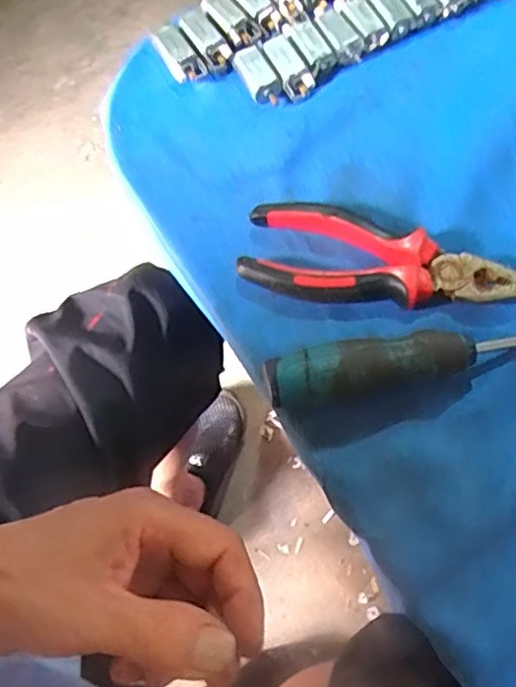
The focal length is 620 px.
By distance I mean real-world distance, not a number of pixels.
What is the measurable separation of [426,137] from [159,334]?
0.26 meters

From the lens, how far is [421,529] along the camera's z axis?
0.974 feet

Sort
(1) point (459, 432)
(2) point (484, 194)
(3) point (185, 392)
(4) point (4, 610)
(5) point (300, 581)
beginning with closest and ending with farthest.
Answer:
(4) point (4, 610) < (1) point (459, 432) < (2) point (484, 194) < (3) point (185, 392) < (5) point (300, 581)

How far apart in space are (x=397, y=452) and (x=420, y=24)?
0.28 meters

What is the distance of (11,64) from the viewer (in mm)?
1242

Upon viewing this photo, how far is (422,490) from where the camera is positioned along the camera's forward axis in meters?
0.30

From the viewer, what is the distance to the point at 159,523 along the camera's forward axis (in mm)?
275

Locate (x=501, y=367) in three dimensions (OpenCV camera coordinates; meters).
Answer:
(0.129, 0.013, 0.323)

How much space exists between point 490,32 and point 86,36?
1076 mm

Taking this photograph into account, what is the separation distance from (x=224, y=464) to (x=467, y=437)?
2.091 feet

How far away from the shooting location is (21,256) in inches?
50.35

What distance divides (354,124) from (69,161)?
914mm

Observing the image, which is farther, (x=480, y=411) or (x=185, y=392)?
(x=185, y=392)

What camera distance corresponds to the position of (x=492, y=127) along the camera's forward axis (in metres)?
0.38

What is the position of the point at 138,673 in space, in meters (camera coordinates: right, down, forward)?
(-0.053, 0.148, 0.280)

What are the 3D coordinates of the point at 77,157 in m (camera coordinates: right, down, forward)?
(-0.336, -0.346, 1.173)

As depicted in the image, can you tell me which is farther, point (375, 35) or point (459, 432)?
point (375, 35)

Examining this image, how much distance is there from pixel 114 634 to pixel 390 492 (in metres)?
0.14

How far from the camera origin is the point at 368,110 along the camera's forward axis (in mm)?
392

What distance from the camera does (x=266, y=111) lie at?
1.293 feet

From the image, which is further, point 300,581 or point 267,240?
point 300,581

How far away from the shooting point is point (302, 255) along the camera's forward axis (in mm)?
357

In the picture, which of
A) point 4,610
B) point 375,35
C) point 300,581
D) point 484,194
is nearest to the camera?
point 4,610
